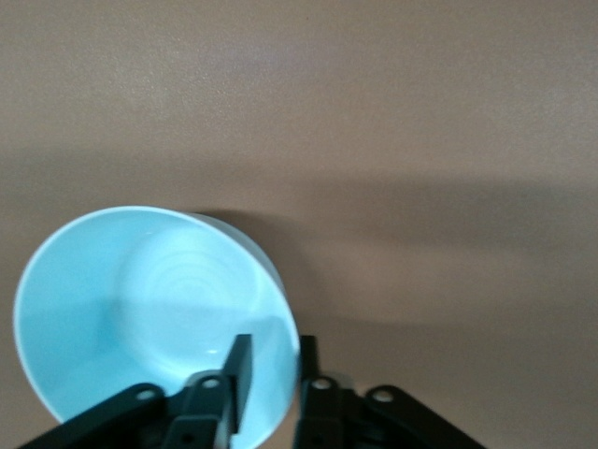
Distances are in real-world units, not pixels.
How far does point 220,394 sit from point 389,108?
130mm

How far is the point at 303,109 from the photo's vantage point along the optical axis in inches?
6.30

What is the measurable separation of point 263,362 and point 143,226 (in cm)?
8.3

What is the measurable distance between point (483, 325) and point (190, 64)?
0.604 ft

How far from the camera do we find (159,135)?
0.549 feet

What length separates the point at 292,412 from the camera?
196 millimetres

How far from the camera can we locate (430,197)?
164 mm

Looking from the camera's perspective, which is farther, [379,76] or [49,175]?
[49,175]

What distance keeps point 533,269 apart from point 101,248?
194 mm

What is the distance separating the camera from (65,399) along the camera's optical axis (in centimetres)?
14.8

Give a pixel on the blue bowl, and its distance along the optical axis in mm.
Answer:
(150, 299), 174 mm

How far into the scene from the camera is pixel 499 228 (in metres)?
0.164

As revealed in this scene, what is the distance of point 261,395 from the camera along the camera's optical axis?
0.521ft

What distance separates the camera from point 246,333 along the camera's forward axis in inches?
6.87

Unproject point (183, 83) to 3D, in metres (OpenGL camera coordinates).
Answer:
(-0.053, 0.064, -0.162)

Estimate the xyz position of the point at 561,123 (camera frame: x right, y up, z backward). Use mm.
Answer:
(111, 44, -153)
